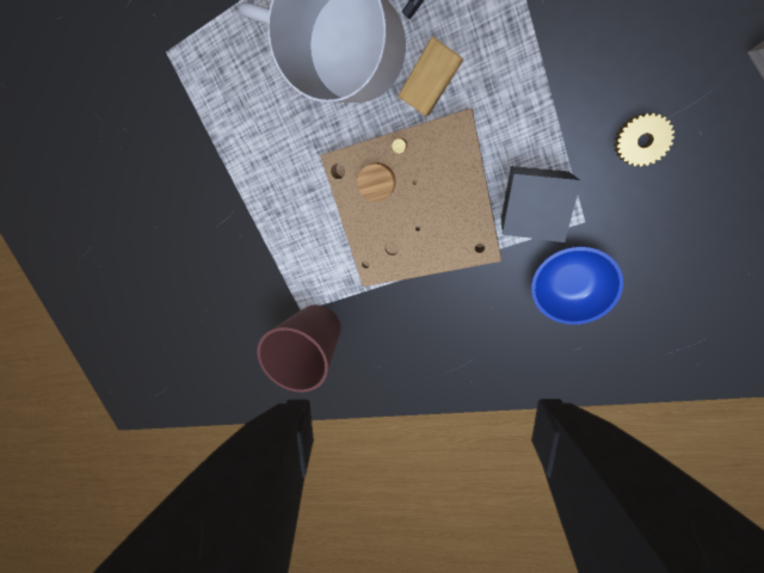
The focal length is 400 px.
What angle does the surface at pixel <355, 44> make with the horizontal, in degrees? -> 0 deg
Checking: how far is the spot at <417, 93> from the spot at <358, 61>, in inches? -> 3 inches
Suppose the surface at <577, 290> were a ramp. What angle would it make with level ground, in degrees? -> 1 deg
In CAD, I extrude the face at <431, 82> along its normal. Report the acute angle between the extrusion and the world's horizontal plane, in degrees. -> 90 deg
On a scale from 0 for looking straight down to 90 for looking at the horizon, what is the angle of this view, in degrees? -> 27 deg
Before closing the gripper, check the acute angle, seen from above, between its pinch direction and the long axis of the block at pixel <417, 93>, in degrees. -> 57 deg
